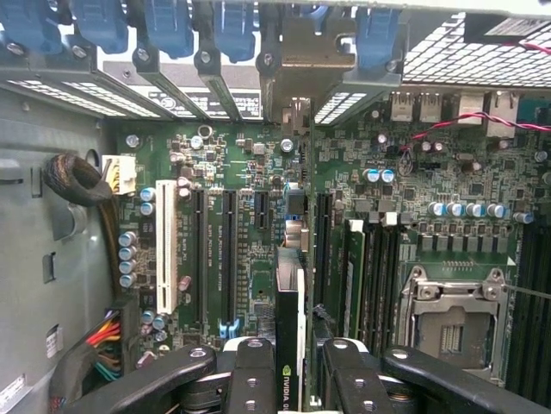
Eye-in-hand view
Of the two, the metal bracket at [305, 52] and the empty processor socket at [455, 318], which one is farther back?
the empty processor socket
What depth does the camera see point [436, 314] at? Answer in inches. Round it.
9 inches
The motherboard at [249, 173] or point [420, 34], farther from camera?
the motherboard at [249, 173]
